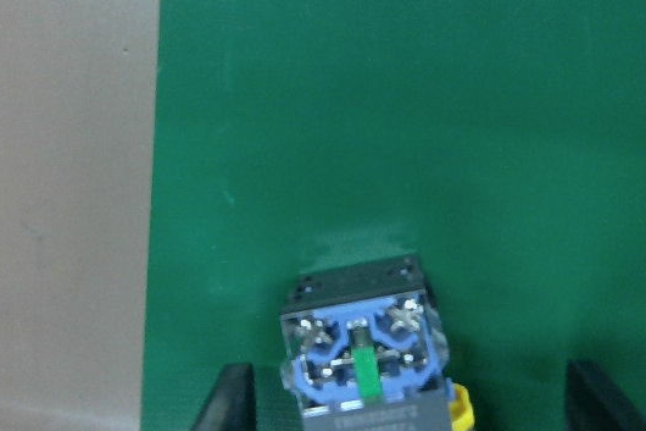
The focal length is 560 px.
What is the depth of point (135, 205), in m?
0.220
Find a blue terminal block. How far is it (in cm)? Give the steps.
Pixel: (361, 325)
Edges: (284, 383), (447, 351)
Apparent size = √((447 − 284)² + (383 − 351)²) = 166 px
Actual size ≈ 3.8 cm
Distance from the camera = focal length × actual size / apparent size = 560 × 3.8 / 166 = 12.8 cm
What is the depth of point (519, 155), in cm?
13.6
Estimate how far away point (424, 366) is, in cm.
12.6
